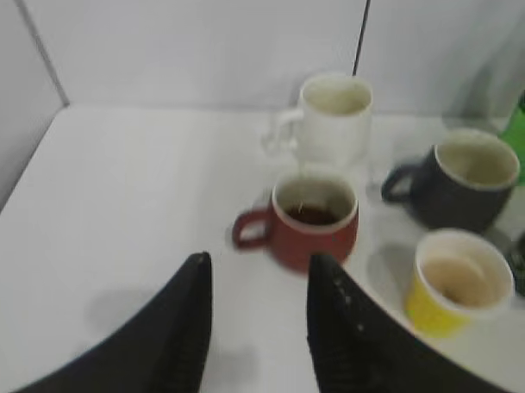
Question: Distance, please: fingertips to the red cup at pixel (309,218). I need it in cm. Return JSON.
Answer: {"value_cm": 32.1}

Question: Quick one: is the yellow paper cup at pixel (462,283) leftward of the tool tip? Return JSON.
Answer: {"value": false}

Question: How far is the yellow paper cup at pixel (462,283) from me, looking through this camera (cm)? Return JSON.
Answer: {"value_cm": 36.5}

